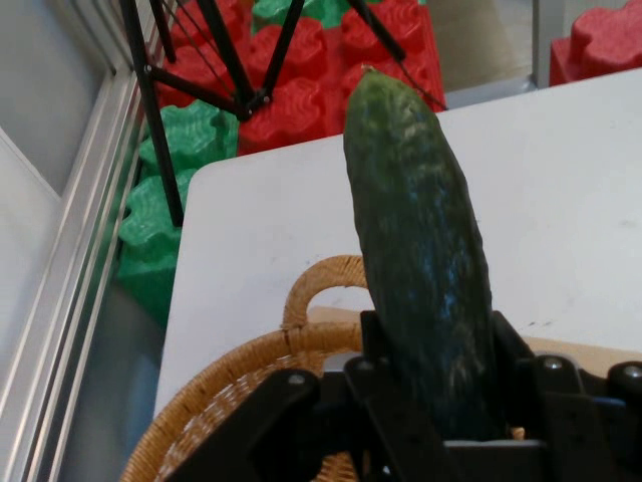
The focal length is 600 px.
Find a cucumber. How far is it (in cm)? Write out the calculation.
Position in the image: (415, 223)
Endpoints: (365, 268), (482, 244)
Size in the image = √((482 − 365)² + (268 − 244)²) = 119 px
Actual size ≈ 3.1 cm
Depth = focal length × actual size / size in the image = 600 × 3.1 / 119 = 15.6 cm
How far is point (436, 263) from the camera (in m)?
0.149
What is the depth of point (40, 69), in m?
0.807
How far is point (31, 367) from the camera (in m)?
0.611
